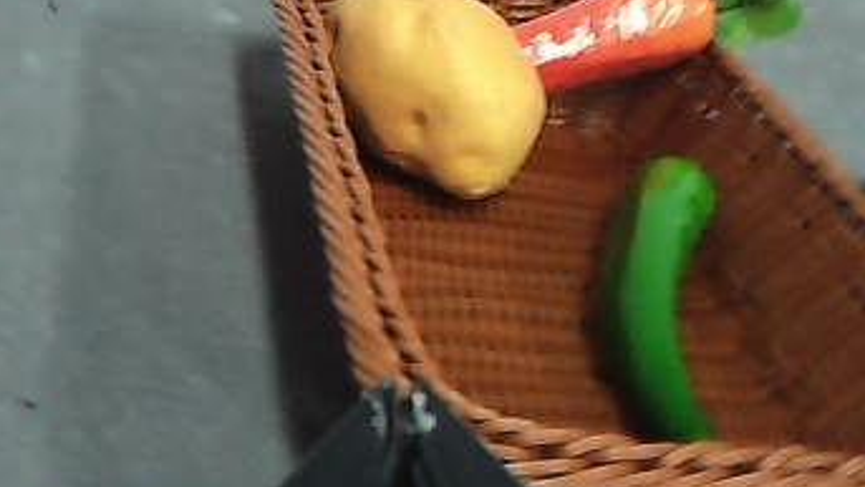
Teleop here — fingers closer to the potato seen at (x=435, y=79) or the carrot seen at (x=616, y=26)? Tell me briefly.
The potato — that one's closer.

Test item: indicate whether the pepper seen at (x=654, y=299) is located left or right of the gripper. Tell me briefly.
It's right for the pepper seen at (x=654, y=299).

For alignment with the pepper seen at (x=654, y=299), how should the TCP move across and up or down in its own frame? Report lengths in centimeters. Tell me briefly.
Shift 7.6 cm right and 7.9 cm down.

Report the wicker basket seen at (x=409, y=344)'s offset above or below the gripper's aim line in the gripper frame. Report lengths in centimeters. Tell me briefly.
It's 4.5 cm down.

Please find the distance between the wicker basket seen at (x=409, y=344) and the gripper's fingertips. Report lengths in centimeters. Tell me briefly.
My estimate: 11.2 cm.

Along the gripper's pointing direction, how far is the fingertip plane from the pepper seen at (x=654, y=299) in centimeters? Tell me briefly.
19.6 cm along the approach axis.

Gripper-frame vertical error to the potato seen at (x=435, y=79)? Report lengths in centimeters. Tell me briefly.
You'd move 2.6 cm down.

